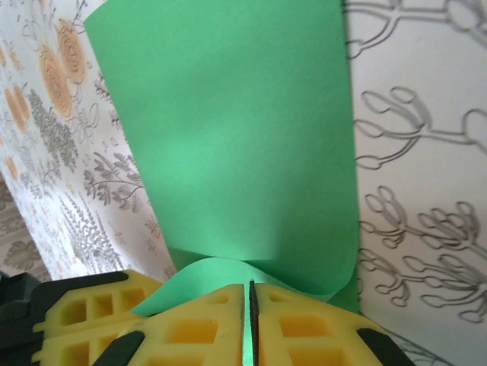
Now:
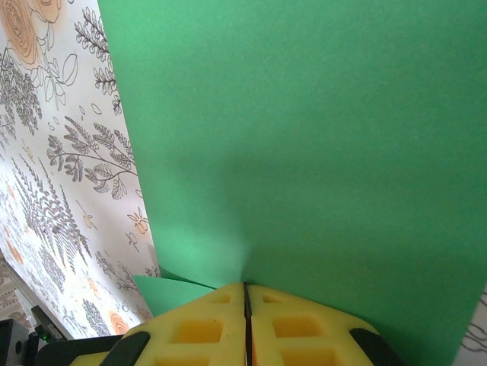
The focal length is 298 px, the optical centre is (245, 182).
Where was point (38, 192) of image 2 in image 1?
[80, 222]
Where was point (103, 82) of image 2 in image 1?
[116, 120]
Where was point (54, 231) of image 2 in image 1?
[95, 255]
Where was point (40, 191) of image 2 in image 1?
[82, 220]
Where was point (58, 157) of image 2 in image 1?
[92, 187]
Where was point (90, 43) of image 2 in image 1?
[105, 93]
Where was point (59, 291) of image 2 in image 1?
hidden
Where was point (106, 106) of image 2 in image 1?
[120, 138]
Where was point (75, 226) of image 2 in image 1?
[110, 246]
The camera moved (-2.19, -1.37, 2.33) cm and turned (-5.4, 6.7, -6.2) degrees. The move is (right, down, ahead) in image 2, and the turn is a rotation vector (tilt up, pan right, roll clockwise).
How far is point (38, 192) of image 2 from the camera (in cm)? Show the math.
In image 1: (80, 222)
Lens distortion: small
Corrected for the turn = (80, 222) rotated by (5.4, -6.7, 6.2) degrees = (30, 174)
Disparity in y = 174 - 192 = -18 px
Pixels from centre = 174 - 182 = -8 px
Depth = (focal length × move down - pixels from centre × move ahead) / disparity = (298 × (-1.37) - (-8) × 2.33) / (-18) = (-408.26 - (-18.64)) / (-18) = -389.62 / (-18) = 21.6 cm
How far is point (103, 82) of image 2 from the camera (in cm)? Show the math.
In image 1: (116, 120)
Lens distortion: small
Corrected for the turn = (116, 120) rotated by (5.4, -6.7, 6.2) degrees = (78, 68)
Disparity in x = 78 - 103 = -25 px
Pixels from centre = 78 - 245 = -167 px
Depth = (focal length × move right - pixels from centre × move ahead) / disparity = (298 × (-2.19) - (-167) × 2.33) / (-25) = (-652.62 - (-389.11)) / (-25) = -263.51 / (-25) = 10.5 cm
